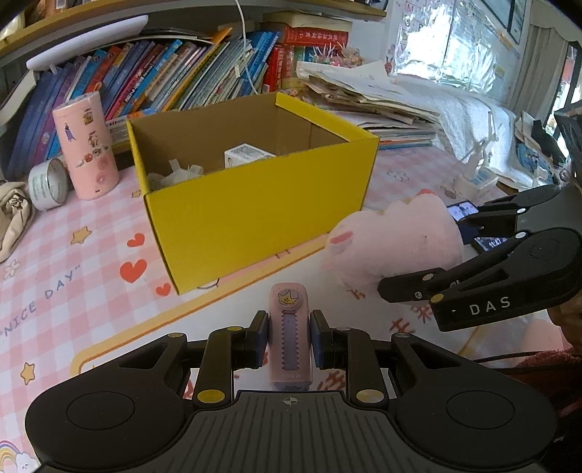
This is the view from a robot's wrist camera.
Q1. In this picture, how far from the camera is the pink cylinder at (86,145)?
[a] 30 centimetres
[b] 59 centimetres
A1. a

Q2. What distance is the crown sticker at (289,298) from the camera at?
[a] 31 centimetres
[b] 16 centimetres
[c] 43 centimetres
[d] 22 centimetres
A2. b

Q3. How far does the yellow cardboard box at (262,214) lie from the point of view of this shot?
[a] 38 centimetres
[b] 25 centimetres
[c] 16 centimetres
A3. b

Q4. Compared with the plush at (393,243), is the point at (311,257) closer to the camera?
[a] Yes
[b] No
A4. b

